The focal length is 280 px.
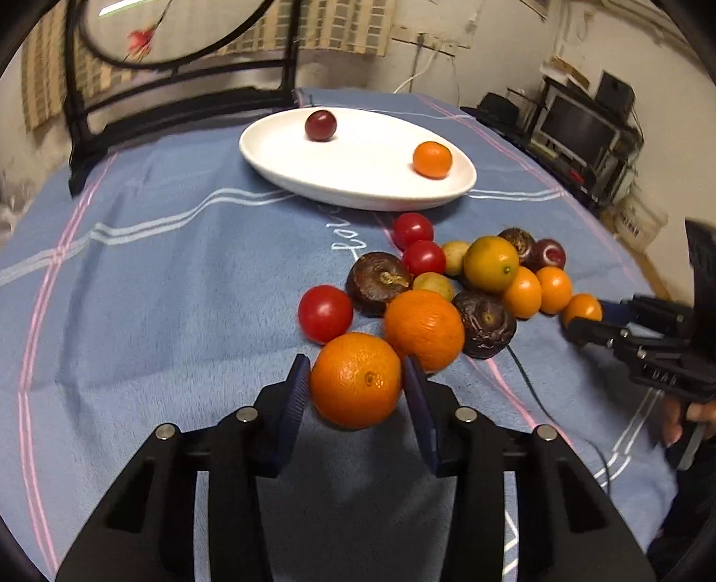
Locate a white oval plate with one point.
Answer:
(359, 185)

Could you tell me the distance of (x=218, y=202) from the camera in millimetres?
203

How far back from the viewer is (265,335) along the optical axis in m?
0.15

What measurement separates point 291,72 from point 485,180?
32.0 cm

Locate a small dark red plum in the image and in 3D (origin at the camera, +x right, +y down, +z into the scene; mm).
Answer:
(321, 125), at (-44, -200, 292)

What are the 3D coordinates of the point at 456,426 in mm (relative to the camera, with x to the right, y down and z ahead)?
(29, 40, 72)

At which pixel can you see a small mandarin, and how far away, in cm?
(431, 160), 26.9 cm

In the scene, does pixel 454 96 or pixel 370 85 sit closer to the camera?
pixel 370 85

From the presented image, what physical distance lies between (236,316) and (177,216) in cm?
12.5

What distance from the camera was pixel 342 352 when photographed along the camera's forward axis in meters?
0.11

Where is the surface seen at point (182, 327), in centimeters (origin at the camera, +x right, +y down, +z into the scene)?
(-10.0, 2.1, 13.5)

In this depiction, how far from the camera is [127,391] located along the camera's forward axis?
0.10m

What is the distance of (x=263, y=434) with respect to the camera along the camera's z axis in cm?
7.1

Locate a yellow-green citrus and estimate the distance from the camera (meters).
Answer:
(490, 263), 0.154 meters

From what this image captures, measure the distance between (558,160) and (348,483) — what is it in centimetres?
131.3

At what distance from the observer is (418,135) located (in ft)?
1.10

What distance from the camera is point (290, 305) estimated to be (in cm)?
16.1

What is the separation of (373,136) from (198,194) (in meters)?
0.24

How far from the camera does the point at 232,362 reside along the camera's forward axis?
13.2 centimetres

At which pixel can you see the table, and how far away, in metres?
(155, 290), 0.148 metres

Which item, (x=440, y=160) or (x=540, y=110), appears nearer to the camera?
(x=440, y=160)

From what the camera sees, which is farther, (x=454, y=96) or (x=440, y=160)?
(x=454, y=96)
